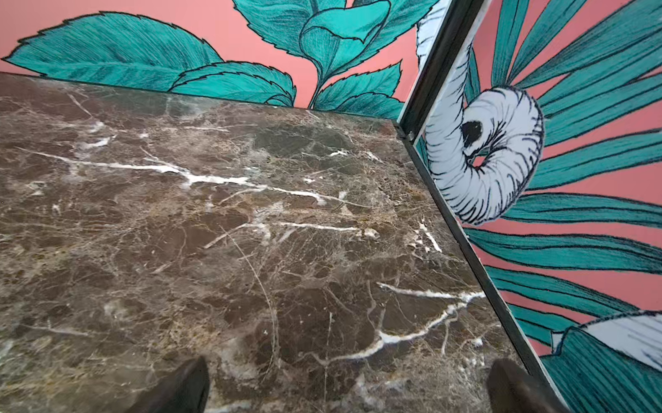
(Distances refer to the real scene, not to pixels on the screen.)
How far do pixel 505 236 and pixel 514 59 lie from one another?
0.20 meters

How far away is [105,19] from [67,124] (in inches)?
5.29

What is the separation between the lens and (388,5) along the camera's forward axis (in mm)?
388

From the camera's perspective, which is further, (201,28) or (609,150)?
(201,28)

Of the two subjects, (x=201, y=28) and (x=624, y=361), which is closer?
(x=624, y=361)

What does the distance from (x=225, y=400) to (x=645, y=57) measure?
0.41 meters

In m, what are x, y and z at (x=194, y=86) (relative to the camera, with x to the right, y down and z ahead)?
(-0.191, -0.158, 0.411)

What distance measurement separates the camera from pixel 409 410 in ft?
0.64

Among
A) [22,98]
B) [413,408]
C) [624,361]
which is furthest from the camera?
[22,98]

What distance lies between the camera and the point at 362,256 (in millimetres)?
275

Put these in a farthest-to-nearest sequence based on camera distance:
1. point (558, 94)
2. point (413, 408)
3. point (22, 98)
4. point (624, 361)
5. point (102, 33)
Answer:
point (102, 33) > point (22, 98) > point (558, 94) > point (624, 361) > point (413, 408)

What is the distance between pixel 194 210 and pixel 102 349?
0.383ft

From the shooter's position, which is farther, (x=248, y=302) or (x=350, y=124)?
(x=350, y=124)

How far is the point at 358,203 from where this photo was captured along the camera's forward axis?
1.053 feet

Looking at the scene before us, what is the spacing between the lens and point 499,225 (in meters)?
0.35

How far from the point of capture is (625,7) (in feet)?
0.78

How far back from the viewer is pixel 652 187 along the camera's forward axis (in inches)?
8.53

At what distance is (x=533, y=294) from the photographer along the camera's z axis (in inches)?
12.00

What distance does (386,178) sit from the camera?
1.186 ft

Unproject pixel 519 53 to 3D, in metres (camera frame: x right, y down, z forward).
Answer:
(0.228, -0.173, 0.330)

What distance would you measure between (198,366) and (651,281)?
330 mm

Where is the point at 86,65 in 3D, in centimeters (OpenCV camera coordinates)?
(-30.2, -16.5, 37.2)

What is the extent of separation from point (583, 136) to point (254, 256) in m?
0.33
